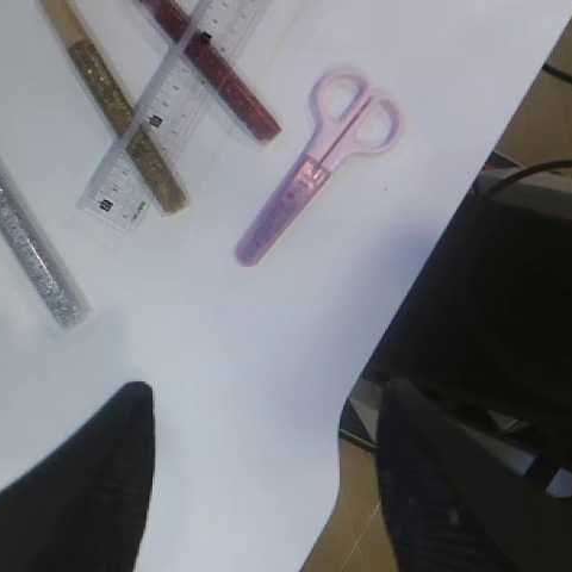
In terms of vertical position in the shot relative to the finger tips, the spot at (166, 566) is further down.
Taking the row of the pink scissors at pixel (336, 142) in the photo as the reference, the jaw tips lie below it.
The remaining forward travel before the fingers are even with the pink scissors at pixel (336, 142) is 22.3 cm.
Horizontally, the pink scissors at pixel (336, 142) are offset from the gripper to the right.
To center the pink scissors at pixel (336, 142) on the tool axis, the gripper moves 4.0 cm right and 2.1 cm up.
